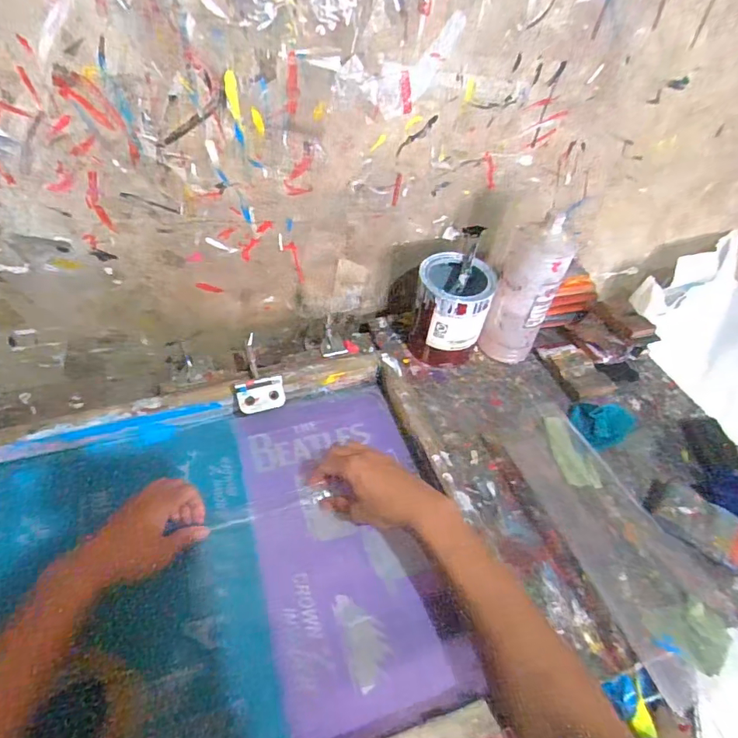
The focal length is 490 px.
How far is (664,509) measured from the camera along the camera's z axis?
1.919 feet

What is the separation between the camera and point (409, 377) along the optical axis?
2.395ft

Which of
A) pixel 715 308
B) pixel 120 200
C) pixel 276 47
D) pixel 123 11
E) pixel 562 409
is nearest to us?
pixel 123 11

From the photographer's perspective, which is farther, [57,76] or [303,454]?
[303,454]

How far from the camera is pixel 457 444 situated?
0.654m

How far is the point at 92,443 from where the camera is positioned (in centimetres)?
60.8

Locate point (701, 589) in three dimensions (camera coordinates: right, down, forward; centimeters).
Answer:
(36.5, 24.2, 53.4)

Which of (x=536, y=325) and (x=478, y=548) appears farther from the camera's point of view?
(x=536, y=325)

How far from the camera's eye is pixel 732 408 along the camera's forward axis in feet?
3.293

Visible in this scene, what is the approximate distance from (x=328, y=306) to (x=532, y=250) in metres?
0.313

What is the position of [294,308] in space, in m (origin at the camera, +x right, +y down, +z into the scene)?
(-0.118, -0.096, 0.763)

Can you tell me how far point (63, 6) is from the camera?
425mm

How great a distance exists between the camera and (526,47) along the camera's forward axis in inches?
22.58

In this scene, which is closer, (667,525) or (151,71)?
(151,71)

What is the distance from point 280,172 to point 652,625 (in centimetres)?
66.7

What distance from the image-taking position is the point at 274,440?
0.640 metres

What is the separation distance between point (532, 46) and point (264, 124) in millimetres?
329

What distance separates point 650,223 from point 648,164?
0.104m

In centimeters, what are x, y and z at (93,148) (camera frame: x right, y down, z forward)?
(-29.1, -23.3, 51.2)

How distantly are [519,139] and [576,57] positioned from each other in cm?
10.8

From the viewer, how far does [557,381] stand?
2.387ft

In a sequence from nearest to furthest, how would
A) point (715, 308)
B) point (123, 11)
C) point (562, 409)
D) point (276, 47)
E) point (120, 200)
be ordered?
point (123, 11), point (276, 47), point (120, 200), point (562, 409), point (715, 308)

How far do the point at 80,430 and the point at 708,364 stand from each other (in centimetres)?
116.5
